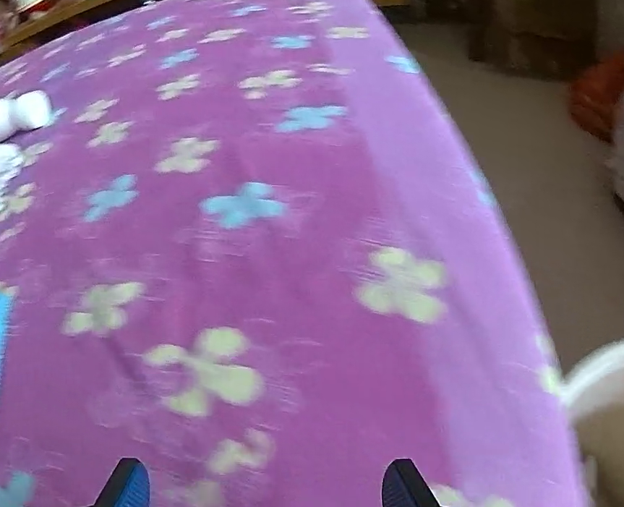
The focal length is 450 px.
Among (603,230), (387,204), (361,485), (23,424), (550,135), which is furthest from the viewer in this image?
(550,135)

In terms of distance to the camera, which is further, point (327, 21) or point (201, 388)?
point (327, 21)

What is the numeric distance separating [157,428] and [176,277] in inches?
3.09

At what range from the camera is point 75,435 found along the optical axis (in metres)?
0.16

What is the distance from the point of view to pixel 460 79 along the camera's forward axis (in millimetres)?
1192

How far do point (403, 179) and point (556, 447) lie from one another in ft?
0.51

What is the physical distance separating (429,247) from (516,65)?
126.4 centimetres

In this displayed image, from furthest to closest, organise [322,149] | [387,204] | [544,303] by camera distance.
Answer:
[544,303] > [322,149] > [387,204]

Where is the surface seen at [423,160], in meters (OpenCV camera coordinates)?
(0.065, -0.056, 0.251)

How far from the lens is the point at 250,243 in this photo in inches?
8.71

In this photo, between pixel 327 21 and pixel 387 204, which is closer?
pixel 387 204

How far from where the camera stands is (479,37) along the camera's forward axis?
47.68 inches

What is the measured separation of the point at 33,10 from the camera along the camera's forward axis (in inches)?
44.86

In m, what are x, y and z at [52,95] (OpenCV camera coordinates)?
(-0.287, -0.202, 0.435)

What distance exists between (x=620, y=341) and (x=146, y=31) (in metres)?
0.86

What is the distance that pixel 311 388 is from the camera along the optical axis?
0.17 m

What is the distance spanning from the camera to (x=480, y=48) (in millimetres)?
1231

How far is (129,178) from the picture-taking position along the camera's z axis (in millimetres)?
278

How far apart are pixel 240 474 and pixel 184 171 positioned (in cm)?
19.0

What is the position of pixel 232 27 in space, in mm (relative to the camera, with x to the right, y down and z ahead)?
(-79, -260, 452)

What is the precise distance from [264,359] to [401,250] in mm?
82

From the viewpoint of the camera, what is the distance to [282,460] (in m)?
0.15

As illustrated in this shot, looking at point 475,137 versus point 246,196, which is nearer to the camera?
point 246,196
